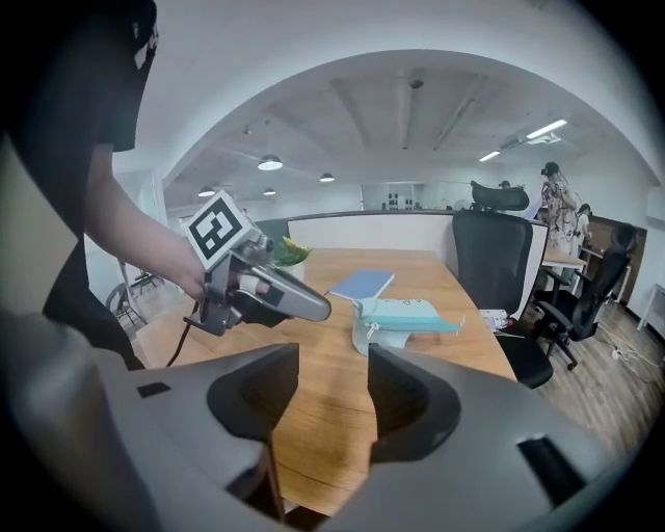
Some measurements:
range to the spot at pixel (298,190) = 572.5 cm
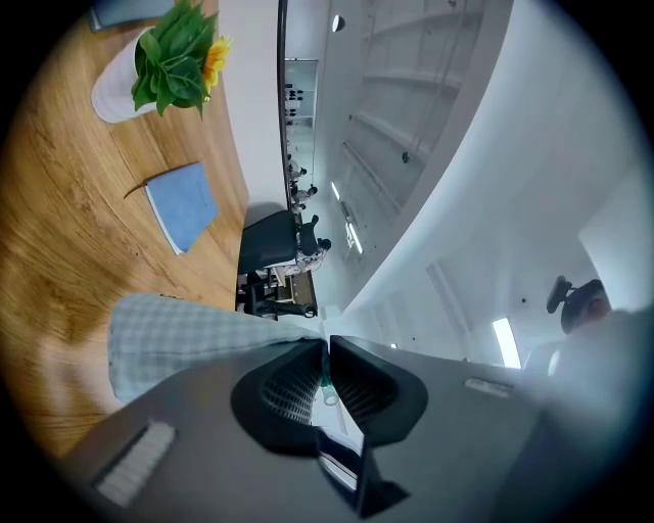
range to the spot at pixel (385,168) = 335.6 cm
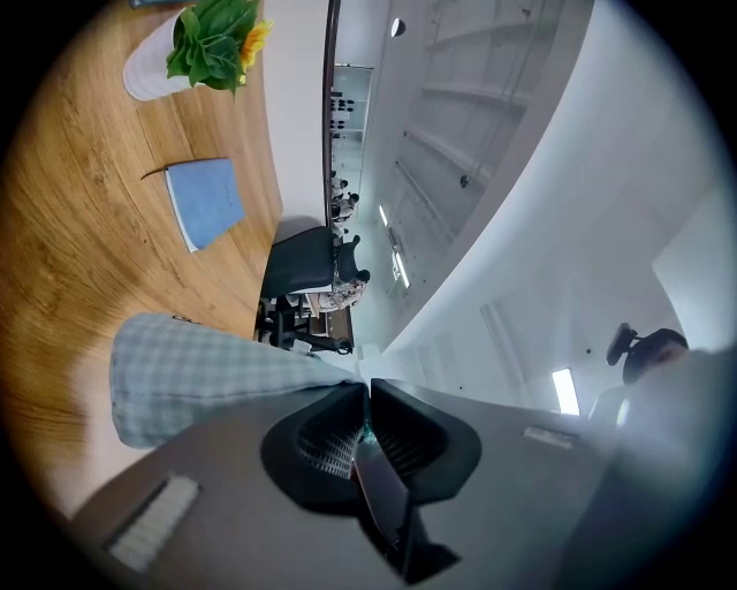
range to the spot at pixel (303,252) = 93.2 cm
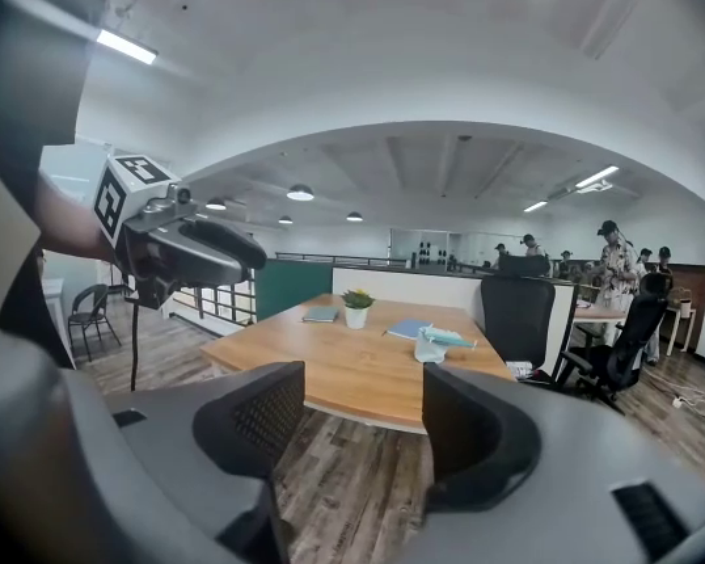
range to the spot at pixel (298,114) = 151.6 cm
